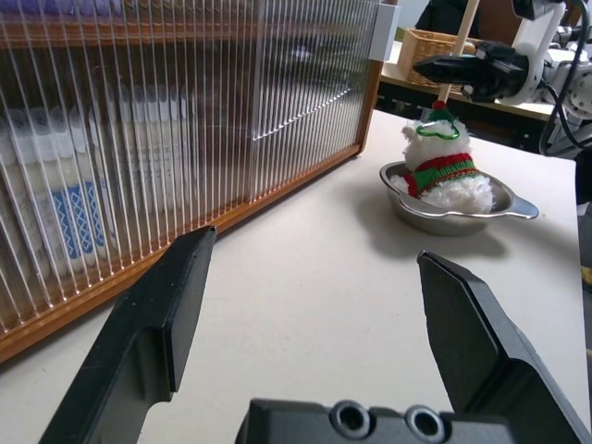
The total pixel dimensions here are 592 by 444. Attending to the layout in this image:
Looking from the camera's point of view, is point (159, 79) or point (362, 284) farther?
point (362, 284)

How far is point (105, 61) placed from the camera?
194 millimetres

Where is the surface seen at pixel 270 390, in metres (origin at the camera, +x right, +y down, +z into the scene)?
(-0.016, 0.106, 0.227)

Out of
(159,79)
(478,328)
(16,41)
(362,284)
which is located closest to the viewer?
(478,328)

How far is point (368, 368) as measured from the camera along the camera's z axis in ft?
0.804

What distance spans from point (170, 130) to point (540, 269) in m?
0.363

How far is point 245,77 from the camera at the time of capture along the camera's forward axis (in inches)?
10.91

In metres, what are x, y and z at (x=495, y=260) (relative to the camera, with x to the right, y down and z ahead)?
(0.201, 0.038, 0.363)

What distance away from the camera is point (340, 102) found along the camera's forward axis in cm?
42.2

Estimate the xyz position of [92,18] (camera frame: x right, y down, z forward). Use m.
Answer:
(-0.101, -0.103, 0.178)

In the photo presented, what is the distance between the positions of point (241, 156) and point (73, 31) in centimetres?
15.8

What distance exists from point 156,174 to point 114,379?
8.46 inches

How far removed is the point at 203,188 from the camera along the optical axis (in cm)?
29.6

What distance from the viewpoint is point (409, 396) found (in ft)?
0.751

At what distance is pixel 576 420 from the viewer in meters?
0.061

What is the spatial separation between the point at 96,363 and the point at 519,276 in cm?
38.0

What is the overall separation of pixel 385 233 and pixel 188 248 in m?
0.312

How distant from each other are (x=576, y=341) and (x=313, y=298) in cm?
21.1

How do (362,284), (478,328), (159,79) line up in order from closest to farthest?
1. (478,328)
2. (159,79)
3. (362,284)

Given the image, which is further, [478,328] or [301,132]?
[301,132]

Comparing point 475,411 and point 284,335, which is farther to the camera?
point 284,335

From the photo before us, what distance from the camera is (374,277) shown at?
32.3cm

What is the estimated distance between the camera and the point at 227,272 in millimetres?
306
